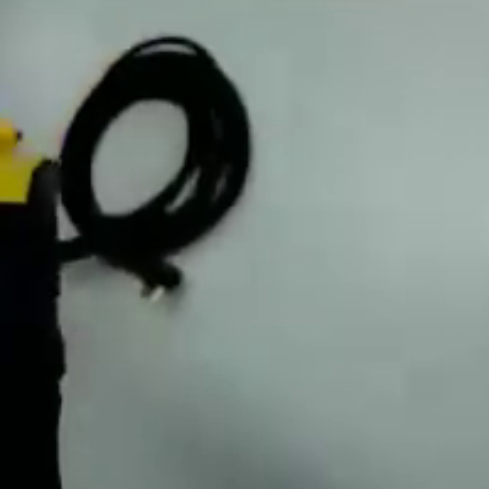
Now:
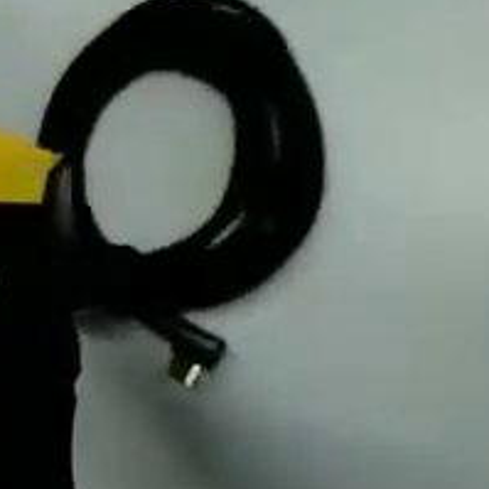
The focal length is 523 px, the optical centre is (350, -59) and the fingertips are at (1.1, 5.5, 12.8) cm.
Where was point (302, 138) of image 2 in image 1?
[235, 128]
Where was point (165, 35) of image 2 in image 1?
[139, 75]
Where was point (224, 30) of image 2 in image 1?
[179, 63]
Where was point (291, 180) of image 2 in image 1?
[229, 148]
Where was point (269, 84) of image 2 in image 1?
[212, 97]
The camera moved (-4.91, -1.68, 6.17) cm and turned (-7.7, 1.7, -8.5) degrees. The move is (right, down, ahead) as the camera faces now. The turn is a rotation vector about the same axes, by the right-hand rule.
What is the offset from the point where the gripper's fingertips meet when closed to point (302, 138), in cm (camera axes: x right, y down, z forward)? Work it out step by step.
Match in image 1: (235, 128)
Lens distortion: large, but it mostly cancels out here
Without the rotation = (235, 128) rotated by (7.7, -1.7, 8.5) degrees = (202, 34)
Disparity in y = 34 - 138 = -104 px
Pixels from centre = 34 - (-59) = 93 px
Depth = (focal length * move down - pixels from centre * move ahead) / disparity = (523 * (-1.68) - 93 * 6.17) / (-104) = (-878.64 - 573.81) / (-104) = -1452.45 / (-104) = 14.0 cm
Right of the camera ≈ -1.4 cm
Down from the camera ≈ 5.5 cm
From the fingertips = (right, down, depth) - fingertips = (-1.4, 5.5, 14.0) - (1.1, 5.5, 12.8) = (-2.5, 0.0, 1.2) cm
Between the fingers? maybe
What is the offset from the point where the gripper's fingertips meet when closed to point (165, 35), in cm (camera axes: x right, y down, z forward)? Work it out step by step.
Match in image 1: (139, 75)
Lens distortion: too large to triangulate
Depth by eye ≈ 17.8 cm
Right of the camera ≈ -6.7 cm
Down from the camera ≈ 3.4 cm
From the fingertips = (right, down, depth) - fingertips = (-6.7, 3.4, 17.8) - (1.1, 5.5, 12.8) = (-7.8, -2.1, 5.0) cm
Between the fingers? no
